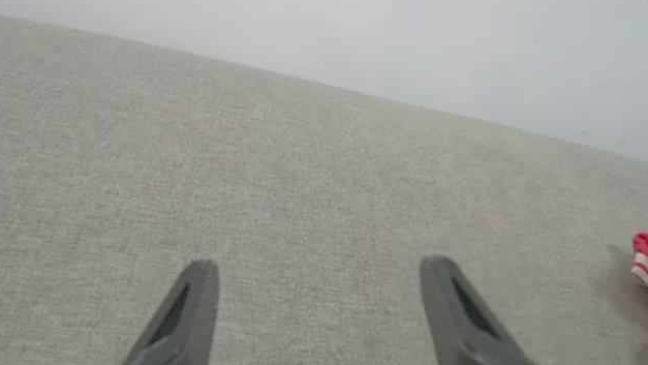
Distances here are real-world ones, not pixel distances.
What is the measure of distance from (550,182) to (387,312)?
211mm

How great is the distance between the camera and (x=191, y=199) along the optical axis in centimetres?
25.4

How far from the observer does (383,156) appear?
0.340m

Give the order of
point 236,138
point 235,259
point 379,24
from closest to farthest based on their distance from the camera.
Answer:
1. point 235,259
2. point 236,138
3. point 379,24

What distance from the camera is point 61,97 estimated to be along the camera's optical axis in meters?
0.304

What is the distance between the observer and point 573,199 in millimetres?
360

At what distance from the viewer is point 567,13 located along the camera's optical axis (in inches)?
23.95

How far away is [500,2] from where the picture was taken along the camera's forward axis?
596 mm

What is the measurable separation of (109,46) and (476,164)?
0.289 meters

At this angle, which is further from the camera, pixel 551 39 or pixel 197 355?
pixel 551 39

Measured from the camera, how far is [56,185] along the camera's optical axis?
0.239 metres

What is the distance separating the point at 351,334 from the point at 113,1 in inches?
19.82

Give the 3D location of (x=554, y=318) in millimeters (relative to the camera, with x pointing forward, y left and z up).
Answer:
(252, -114, -68)

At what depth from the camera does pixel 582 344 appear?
242mm

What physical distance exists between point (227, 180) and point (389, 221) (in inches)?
3.54

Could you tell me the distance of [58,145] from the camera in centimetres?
26.5

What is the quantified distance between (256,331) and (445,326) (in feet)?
0.422

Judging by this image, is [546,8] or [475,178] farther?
[546,8]

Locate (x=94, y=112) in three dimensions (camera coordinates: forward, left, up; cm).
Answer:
(29.8, 13.4, 4.1)

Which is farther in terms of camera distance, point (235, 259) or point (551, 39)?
point (551, 39)

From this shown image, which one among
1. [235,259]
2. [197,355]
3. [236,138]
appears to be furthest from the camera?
[236,138]

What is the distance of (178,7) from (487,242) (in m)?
0.447

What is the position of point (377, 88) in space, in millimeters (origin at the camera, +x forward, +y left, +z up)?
(647, -67, 119)
